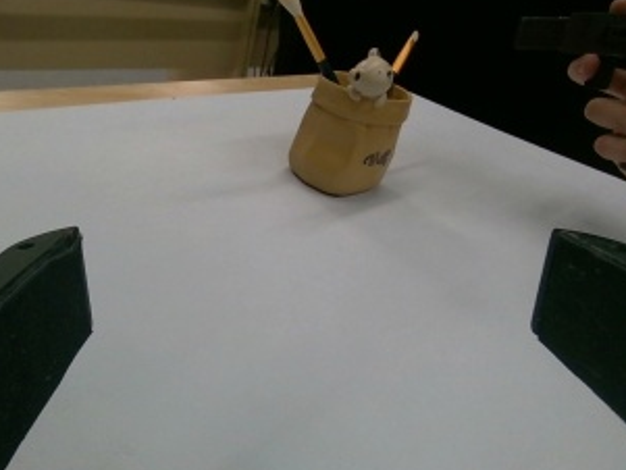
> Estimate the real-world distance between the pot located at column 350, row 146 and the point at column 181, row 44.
64.0 inches.
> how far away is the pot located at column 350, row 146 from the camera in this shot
13.0 inches.
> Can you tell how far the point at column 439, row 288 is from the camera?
11.2 inches.
